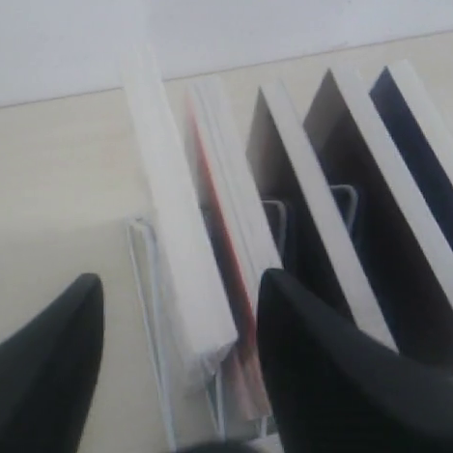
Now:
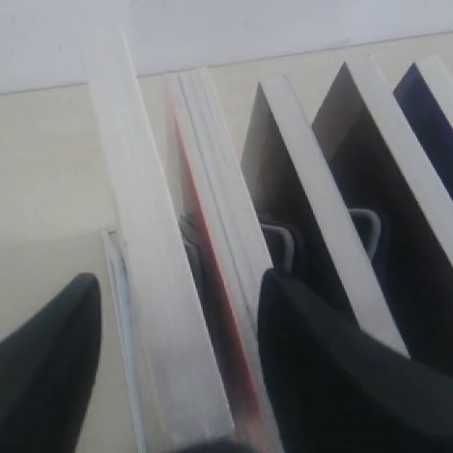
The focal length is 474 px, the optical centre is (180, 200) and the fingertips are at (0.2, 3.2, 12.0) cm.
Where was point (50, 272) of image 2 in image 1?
[81, 256]
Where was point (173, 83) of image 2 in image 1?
[192, 89]
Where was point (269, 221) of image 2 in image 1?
[268, 198]
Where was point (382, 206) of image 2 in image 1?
[360, 183]
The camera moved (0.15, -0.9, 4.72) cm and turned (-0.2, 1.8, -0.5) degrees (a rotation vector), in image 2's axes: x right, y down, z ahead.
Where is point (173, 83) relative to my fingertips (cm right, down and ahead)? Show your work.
Same point in image 1: (192, 89)
Lens distortion: small
Without the rotation = (192, 89) rotated by (0.2, -1.8, 0.5) degrees = (178, 87)
Shift in x = 178 - 173 = 5 px, too small to triangulate
Estimated depth ≈ 17.7 cm
Right of the camera = (x - centre x) * depth / focal length = (173 - 180) * 17.7 / 474 = -0.3 cm
Down from the camera = (y - centre y) * depth / focal length = (83 - 200) * 17.7 / 474 = -4.4 cm
From the fingertips = (right, down, depth) - fingertips = (-0.3, -4.4, 17.7) - (0.2, 3.2, 12.0) = (-0.5, -7.6, 5.7) cm
Would closing now pinch that exact spot? no
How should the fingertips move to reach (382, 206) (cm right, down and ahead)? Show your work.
Same point in image 1: (360, 183)
Lens distortion: small
Without the rotation = (360, 183) rotated by (0.2, -1.8, 0.5) degrees = (343, 183)
Shift in x = 343 - 382 = -39 px
Pixels from centre = 343 - 180 = 163 px
Depth = (focal length * move right - pixels from centre * move ahead) / shift = (474 * 0.15 - 163 * 4.72) / (-39) = (71.1 - 769.36) / (-39) = -698.26 / (-39) = 17.9 cm
Right of the camera = (x - centre x) * depth / focal length = (382 - 180) * 17.9 / 474 = 7.6 cm
Down from the camera = (y - centre y) * depth / focal length = (206 - 200) * 17.9 / 474 = 0.2 cm
From the fingertips = (right, down, depth) - fingertips = (7.6, 0.2, 17.9) - (0.2, 3.2, 12.0) = (7.4, -3.0, 5.9) cm
Would closing now pinch that exact spot? no
